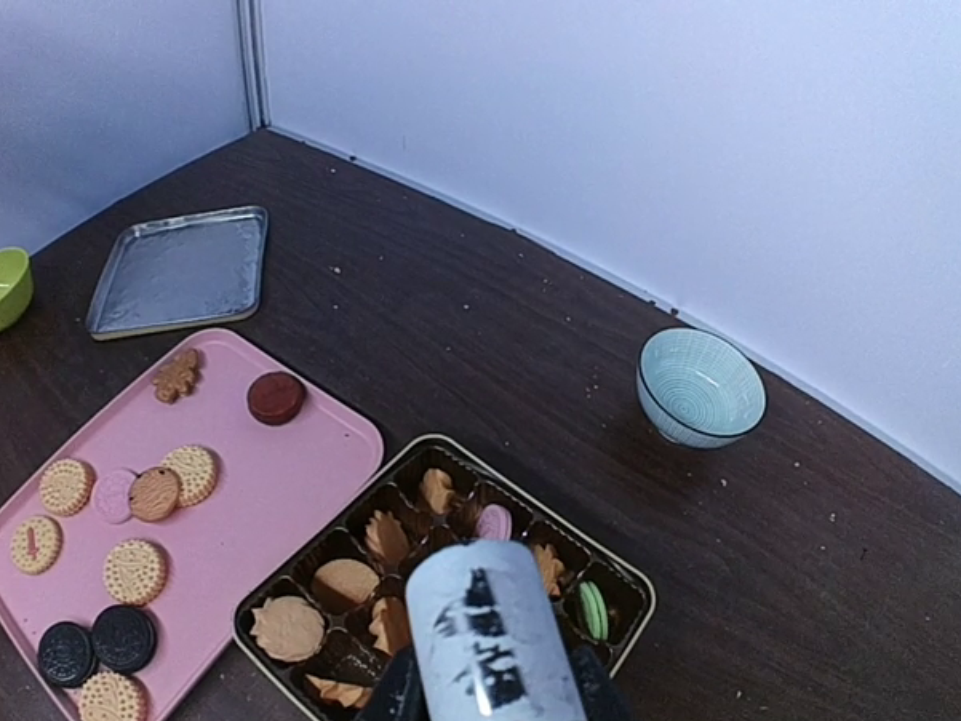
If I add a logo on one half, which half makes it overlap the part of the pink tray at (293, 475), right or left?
Left.
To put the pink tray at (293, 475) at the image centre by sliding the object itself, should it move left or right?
Right.
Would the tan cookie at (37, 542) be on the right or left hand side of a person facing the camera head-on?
Right.
